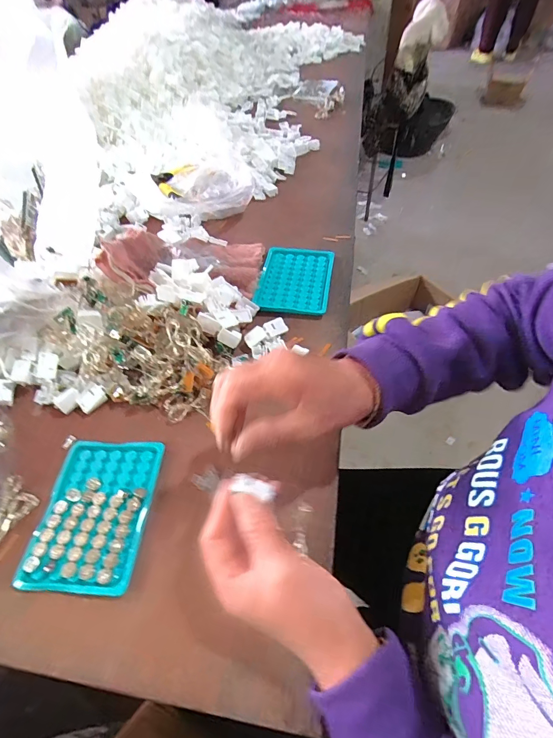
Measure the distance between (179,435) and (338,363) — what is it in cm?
18.8

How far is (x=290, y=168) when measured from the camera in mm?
729

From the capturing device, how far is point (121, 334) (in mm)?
406

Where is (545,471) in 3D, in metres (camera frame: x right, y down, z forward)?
(0.159, 0.061, 0.224)

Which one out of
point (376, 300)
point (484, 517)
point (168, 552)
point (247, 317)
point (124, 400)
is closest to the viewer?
point (484, 517)

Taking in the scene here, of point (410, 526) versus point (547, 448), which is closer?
point (547, 448)

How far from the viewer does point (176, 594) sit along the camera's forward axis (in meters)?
0.30

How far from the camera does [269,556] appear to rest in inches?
9.63

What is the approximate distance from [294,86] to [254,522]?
1.13 meters

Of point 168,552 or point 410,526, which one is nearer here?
point 168,552

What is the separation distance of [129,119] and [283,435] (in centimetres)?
84.4

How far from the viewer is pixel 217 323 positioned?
17.21 inches

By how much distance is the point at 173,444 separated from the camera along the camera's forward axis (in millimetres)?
380

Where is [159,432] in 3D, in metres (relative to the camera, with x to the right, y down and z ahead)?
(-0.120, 0.065, 0.388)

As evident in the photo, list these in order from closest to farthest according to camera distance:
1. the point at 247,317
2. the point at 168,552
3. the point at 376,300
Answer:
the point at 168,552 → the point at 247,317 → the point at 376,300

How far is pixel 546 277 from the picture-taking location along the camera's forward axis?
1.030ft

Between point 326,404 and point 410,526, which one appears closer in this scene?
point 326,404

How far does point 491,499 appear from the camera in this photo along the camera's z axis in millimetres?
262

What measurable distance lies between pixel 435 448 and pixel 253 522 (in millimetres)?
1061

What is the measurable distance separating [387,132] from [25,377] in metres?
1.68

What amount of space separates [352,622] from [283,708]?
7.6 centimetres

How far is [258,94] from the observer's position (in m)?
0.96

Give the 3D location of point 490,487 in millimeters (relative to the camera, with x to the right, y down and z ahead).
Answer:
(151, 84, 268)
